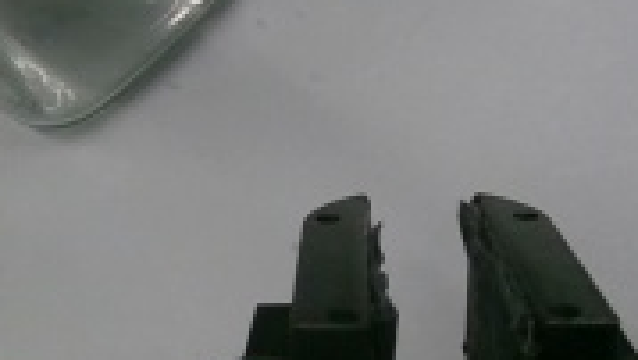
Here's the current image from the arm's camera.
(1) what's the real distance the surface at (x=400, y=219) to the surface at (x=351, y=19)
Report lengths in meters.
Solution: 0.056m
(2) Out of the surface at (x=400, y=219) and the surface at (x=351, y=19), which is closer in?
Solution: the surface at (x=400, y=219)
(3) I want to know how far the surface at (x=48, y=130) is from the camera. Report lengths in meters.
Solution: 0.183m
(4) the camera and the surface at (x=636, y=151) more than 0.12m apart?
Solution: yes
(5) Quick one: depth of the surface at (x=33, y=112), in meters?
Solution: 0.186m
